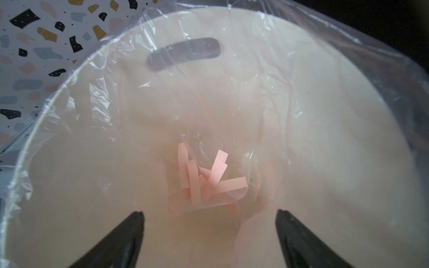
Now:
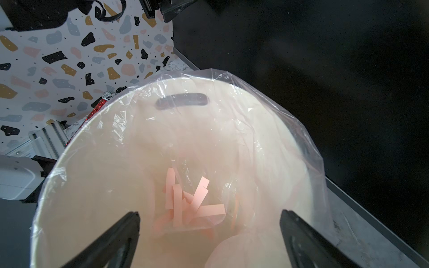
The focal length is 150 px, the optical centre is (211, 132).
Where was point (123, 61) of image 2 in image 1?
[109, 14]
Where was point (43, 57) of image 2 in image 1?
[11, 21]
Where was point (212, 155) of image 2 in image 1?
[229, 124]
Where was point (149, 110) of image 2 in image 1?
[139, 73]
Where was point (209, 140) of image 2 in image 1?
[225, 106]
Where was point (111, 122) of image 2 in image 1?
[88, 96]
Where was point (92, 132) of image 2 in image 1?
[60, 115]
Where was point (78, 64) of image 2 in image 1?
[56, 25]
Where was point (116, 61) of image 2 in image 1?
[100, 16]
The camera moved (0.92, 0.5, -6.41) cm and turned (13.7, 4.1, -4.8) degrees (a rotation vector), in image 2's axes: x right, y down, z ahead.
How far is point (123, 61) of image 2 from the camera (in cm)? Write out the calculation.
Match in image 1: (109, 14)
Lens distortion: small, but non-square pixels can throw off triangulation
Estimated depth ≈ 61.4 cm
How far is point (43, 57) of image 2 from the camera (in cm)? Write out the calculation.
Match in image 1: (11, 21)
Lens distortion: small, but non-square pixels can throw off triangulation
Estimated depth ≈ 44.6 cm
